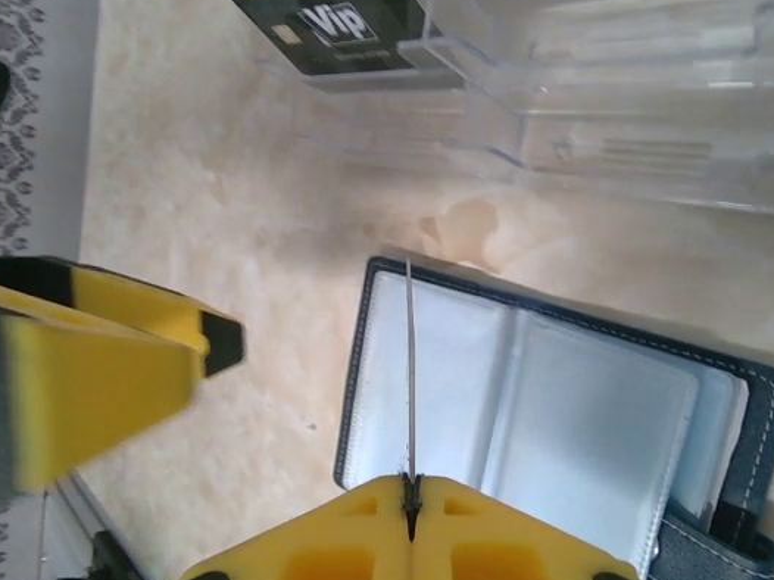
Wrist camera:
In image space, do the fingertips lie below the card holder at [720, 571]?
no
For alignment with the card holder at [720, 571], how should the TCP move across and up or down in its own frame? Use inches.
right: 2.9 in, down: 1.8 in
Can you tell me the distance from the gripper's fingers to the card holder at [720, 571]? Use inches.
3.5 in
